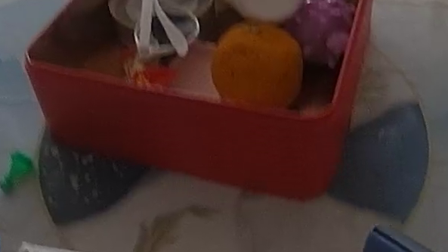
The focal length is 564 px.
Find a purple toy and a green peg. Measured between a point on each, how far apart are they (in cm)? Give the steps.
Purple toy: pixel (321, 22), depth ≈ 33.0 cm
Green peg: pixel (15, 172), depth ≈ 32.6 cm
Difference across the image ≈ 20.5 cm
Depth difference = 33.0 − 32.6 = 0.4 cm
Straight-line distance = √(difference across the image² + depth difference²) = √(20.5² + 0.4²) = 20.5 cm
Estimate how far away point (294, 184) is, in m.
0.290
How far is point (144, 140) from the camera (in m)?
0.311
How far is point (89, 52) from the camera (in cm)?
38.7
